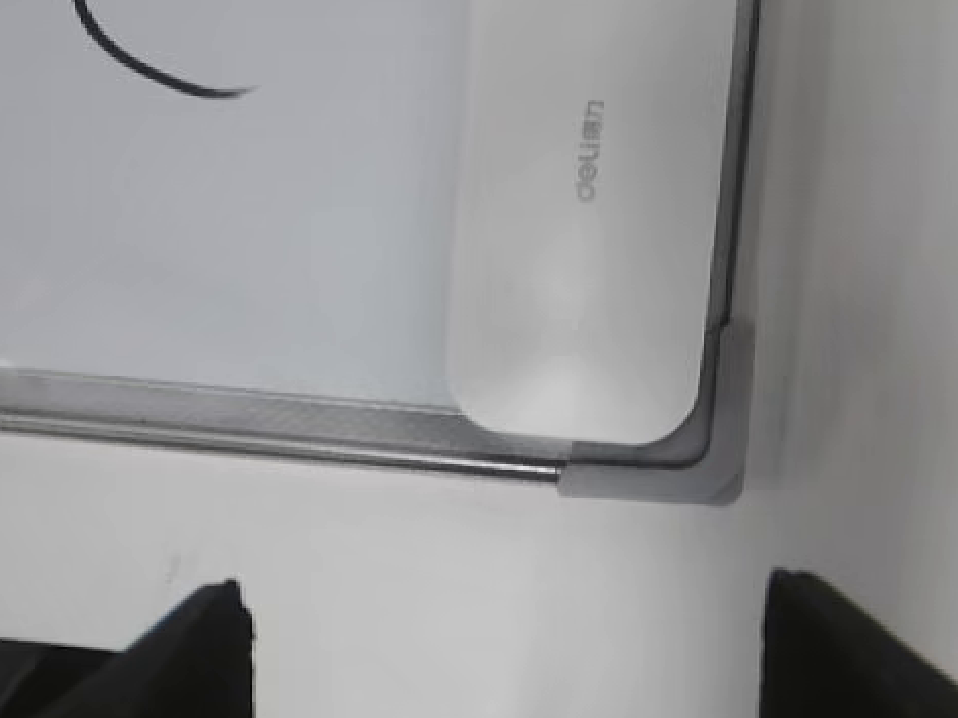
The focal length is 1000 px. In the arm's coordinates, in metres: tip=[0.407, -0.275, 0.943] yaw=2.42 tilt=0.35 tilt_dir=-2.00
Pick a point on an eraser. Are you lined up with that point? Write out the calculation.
Eraser: pixel (586, 210)
Spot straight below the gripper: (548, 480)
Offset right in the picture ≈ 0.009 m
Offset up in the picture ≈ 0.068 m
Picture right, in the arm's axes = (cos(yaw), sin(yaw)) = (cos(2.42), sin(2.42)) = (-0.751, 0.661)
Picture up, in the arm's axes = (-sin(yaw), cos(yaw)) = (-0.661, -0.751)
Move = offset right × picture right + offset up × picture up = 0.009 × (-0.751, 0.661) + 0.068 × (-0.661, -0.751) = (-0.052, -0.045) m
Goal = tip + move = (0.407, -0.275) + (-0.052, -0.045) = (0.355, -0.320) m
Distance to move = √((-0.052)² + (-0.045)²) = 0.069 m
Lined up (within 0.02 m)? 0.069 ≥ 0.02, so no
